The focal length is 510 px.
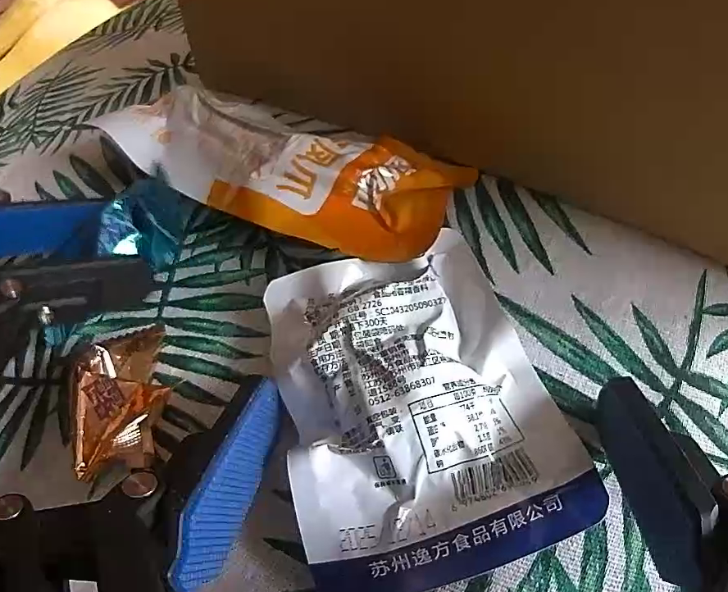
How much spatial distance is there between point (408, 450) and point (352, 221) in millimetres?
67

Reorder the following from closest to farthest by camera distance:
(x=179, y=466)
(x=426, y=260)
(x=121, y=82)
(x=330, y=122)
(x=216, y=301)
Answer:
(x=179, y=466) → (x=426, y=260) → (x=216, y=301) → (x=330, y=122) → (x=121, y=82)

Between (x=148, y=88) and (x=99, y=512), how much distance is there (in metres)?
0.235

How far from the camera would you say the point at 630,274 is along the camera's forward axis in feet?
0.453

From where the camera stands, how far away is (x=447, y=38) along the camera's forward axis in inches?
5.27

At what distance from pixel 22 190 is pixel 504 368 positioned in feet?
0.751

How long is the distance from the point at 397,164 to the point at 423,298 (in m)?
0.055

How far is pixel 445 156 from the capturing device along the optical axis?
17.4 cm

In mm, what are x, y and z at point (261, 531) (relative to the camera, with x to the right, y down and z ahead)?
(-25, 55, 107)

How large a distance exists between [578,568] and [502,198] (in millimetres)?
118

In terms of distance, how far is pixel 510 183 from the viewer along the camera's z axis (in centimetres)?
16.7

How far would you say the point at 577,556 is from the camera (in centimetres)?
9.4

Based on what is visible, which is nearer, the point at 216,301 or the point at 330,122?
the point at 216,301

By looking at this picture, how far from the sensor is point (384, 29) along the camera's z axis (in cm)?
14.5

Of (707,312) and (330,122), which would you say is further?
(330,122)

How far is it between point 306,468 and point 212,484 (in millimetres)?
25

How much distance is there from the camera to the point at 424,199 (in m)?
0.143

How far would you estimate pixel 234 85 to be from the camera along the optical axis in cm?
21.6

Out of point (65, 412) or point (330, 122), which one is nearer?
point (65, 412)

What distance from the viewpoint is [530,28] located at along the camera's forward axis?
11.6cm

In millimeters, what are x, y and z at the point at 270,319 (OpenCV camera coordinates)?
(-24, 6, 130)

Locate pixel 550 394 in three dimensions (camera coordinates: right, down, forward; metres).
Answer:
(0.046, 0.026, 0.119)

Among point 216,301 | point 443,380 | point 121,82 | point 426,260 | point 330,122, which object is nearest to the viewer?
point 443,380
